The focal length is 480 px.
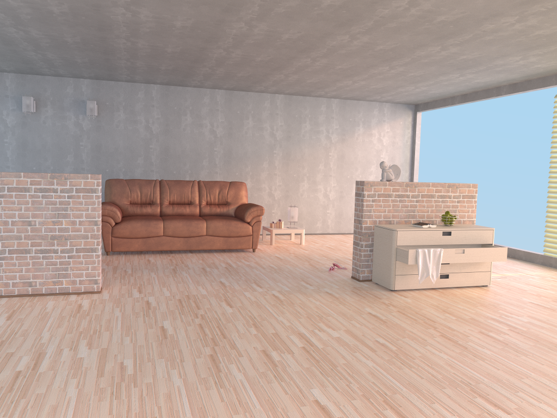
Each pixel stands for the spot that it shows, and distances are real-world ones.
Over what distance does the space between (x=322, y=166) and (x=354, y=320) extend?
5280 mm

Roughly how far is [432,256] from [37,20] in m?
4.31

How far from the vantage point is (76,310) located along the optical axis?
3775 millimetres

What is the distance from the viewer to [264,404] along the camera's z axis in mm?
2348

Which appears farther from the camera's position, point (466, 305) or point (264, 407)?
point (466, 305)

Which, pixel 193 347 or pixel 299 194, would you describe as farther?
pixel 299 194

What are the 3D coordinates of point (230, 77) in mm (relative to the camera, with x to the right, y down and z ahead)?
(-687, -1905, 6966)

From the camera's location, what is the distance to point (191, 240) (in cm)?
642

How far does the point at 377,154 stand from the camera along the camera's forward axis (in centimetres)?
906

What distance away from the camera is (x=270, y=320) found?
3657 mm

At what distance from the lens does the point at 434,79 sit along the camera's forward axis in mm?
6734

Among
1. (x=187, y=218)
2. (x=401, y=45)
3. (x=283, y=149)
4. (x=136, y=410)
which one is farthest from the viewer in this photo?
(x=283, y=149)

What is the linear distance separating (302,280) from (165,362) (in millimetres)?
2419

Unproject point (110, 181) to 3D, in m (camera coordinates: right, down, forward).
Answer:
(-2.39, -0.39, 6.84)

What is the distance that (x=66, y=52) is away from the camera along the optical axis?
575 cm

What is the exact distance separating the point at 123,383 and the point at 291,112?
21.7ft

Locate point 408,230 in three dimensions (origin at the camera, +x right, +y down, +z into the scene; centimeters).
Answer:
(126, 21, 466)

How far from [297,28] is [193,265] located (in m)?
2.87

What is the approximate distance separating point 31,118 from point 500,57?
651 cm

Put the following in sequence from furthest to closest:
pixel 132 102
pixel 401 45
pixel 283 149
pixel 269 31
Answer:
pixel 283 149 → pixel 132 102 → pixel 401 45 → pixel 269 31

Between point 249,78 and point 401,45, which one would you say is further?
point 249,78

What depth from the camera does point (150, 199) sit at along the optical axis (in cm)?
690

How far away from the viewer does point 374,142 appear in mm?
9020
